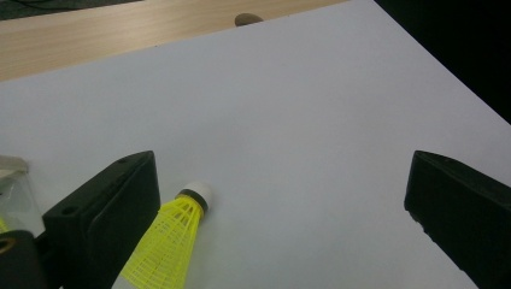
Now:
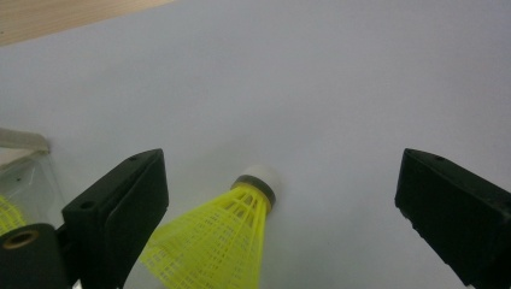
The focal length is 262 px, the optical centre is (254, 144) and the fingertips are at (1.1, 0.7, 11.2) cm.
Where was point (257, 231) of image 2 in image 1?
[190, 230]
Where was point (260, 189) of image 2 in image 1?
[196, 200]
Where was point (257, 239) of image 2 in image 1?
[190, 239]
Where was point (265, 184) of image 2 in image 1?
[200, 196]
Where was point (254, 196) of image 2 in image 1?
[190, 205]
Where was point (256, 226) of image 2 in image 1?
[190, 227]
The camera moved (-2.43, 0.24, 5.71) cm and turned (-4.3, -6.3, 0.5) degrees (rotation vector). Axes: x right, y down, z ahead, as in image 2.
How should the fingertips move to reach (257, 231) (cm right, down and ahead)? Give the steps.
In image 1: (190, 230)
Lens distortion: small
Corrected for the turn = (190, 230) rotated by (4.3, 6.3, -0.5) degrees = (222, 208)
Disparity in x = 222 - 257 = -35 px
Pixels from centre = 222 - 254 = -32 px
Depth = (focal length · move right - pixels from centre · move ahead) / disparity = (262 · (-2.43) - (-32) · 5.71) / (-35) = (-636.66 - (-182.72)) / (-35) = -453.94 / (-35) = 13.0 cm
Right of the camera = (x - centre x) · depth / focal length = (257 - 254) · 13.0 / 262 = 0.1 cm
Down from the camera = (y - centre y) · depth / focal length = (231 - 144) · 13.0 / 262 = 4.3 cm
From the fingertips = (right, down, depth) - fingertips = (0.1, 4.3, 13.0) - (1.1, 0.7, 11.2) = (-1.0, 3.6, 1.8) cm
Would closing now pinch that exact spot? no
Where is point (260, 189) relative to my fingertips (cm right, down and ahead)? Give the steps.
In image 1: (196, 200)
Lens distortion: small
Corrected for the turn = (196, 200) rotated by (4.3, 6.3, -0.5) degrees = (227, 179)
Disparity in x = 227 - 260 = -33 px
Pixels from centre = 227 - 254 = -27 px
Depth = (focal length · move right - pixels from centre · move ahead) / disparity = (262 · (-2.43) - (-27) · 5.71) / (-33) = (-636.66 - (-154.17)) / (-33) = -482.49 / (-33) = 14.6 cm
Right of the camera = (x - centre x) · depth / focal length = (260 - 254) · 14.6 / 262 = 0.3 cm
Down from the camera = (y - centre y) · depth / focal length = (189 - 144) · 14.6 / 262 = 2.5 cm
From the fingertips = (right, down, depth) - fingertips = (0.3, 2.5, 14.6) - (1.1, 0.7, 11.2) = (-0.8, 1.8, 3.4) cm
Would closing now pinch that exact spot? no
